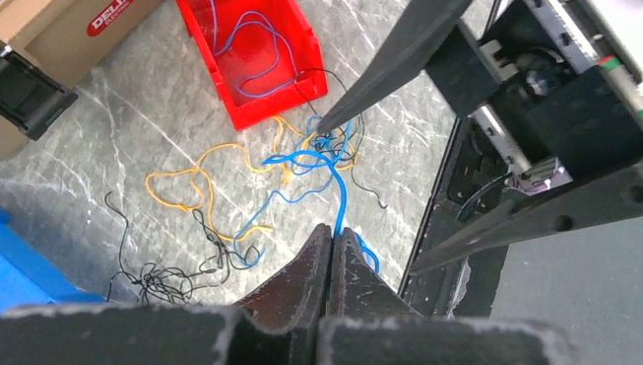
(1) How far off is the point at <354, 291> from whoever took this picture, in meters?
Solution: 0.088
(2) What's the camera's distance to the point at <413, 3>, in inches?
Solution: 7.5
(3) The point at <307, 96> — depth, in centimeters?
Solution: 51.1
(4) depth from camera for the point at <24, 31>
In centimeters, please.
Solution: 34.8
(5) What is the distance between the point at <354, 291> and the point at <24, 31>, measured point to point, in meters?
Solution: 0.380
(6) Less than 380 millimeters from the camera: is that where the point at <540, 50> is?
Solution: yep
